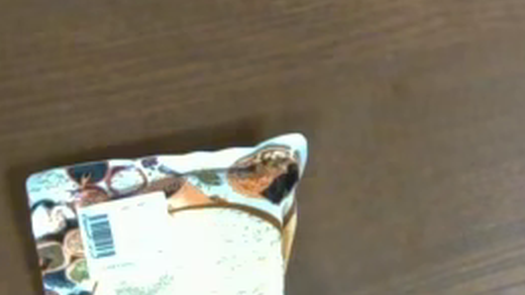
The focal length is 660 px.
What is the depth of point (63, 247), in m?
0.355
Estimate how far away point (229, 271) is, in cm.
34.5
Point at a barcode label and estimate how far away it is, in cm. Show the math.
Pixel: (126, 225)
Endpoints: (84, 241), (166, 229)
Size in the image = sqrt((166 - 84)**2 + (241 - 229)**2) = 83 px
Actual size ~ 4.5 cm
Depth = focal length * actual size / size in the image = 660 * 4.5 / 83 = 35.8 cm
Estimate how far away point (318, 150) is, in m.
0.390
